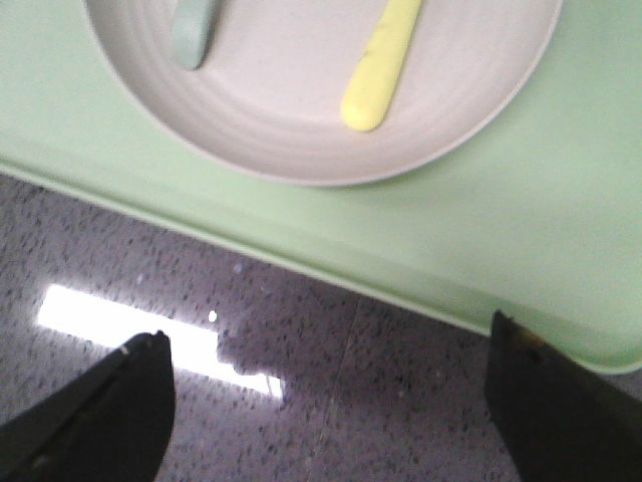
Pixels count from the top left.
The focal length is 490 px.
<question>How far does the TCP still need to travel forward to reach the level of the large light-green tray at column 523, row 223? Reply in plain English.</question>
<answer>Along where the gripper points, the separation between its tips and the large light-green tray at column 523, row 223 is 13.3 centimeters.</answer>
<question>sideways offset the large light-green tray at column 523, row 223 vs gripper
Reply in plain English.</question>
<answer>Measured sideways from the fingers, the position of the large light-green tray at column 523, row 223 is 9.7 centimeters to the right.</answer>
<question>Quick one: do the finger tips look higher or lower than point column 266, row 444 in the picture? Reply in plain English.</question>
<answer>In the picture, the finger tips appear higher than point column 266, row 444.</answer>
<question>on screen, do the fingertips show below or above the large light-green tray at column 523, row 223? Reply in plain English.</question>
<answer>The fingertips appear below the large light-green tray at column 523, row 223 in the photo.</answer>
